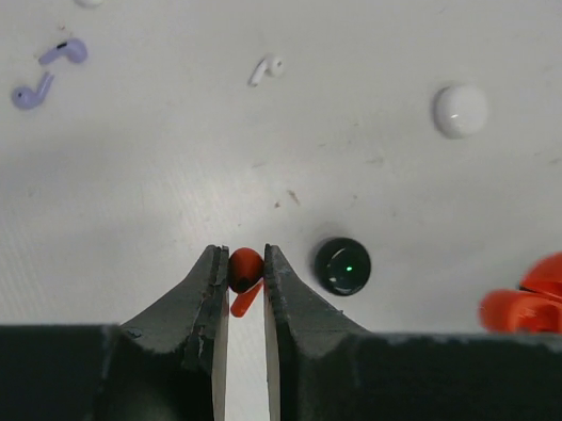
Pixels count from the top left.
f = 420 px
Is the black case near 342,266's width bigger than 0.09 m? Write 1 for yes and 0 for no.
0
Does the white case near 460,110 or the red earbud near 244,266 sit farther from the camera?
white case
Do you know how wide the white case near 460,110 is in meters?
0.051
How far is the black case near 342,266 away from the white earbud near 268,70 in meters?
0.171
